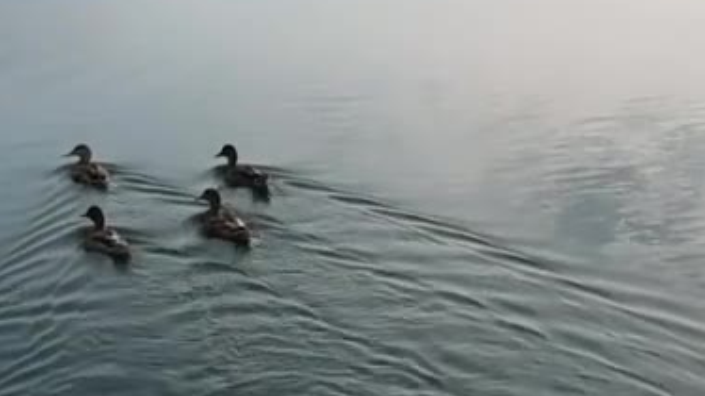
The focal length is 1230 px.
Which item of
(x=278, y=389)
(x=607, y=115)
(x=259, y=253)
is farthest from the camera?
(x=607, y=115)

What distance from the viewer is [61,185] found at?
48.7 feet

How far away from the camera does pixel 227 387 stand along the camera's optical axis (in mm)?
10186

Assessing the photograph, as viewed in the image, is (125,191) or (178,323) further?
(125,191)

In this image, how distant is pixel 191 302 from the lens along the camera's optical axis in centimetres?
1164

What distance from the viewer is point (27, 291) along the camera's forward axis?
39.8 feet

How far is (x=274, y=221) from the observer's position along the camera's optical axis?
13333 mm

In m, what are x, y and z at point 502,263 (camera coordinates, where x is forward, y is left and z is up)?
(12.18, -1.47, -0.64)

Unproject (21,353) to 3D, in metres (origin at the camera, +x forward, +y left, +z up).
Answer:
(10.91, 2.97, -1.40)

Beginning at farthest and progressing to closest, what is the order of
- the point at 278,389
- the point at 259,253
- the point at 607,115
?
the point at 607,115 > the point at 259,253 > the point at 278,389

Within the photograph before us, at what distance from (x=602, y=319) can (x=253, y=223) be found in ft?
13.1

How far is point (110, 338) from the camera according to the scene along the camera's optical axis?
1108cm

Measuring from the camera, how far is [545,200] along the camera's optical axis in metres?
13.9

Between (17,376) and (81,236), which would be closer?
(17,376)

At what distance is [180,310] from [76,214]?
3.12 meters

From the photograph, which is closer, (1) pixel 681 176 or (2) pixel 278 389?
(2) pixel 278 389

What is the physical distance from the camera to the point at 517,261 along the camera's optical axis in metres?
12.3

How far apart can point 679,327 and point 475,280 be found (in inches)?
74.8

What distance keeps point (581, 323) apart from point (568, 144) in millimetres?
4949

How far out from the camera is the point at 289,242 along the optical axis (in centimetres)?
1271

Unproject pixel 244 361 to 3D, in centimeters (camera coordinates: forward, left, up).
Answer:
(1050, 93, -140)

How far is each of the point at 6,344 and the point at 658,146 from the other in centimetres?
837

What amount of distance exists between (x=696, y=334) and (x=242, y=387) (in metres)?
4.03
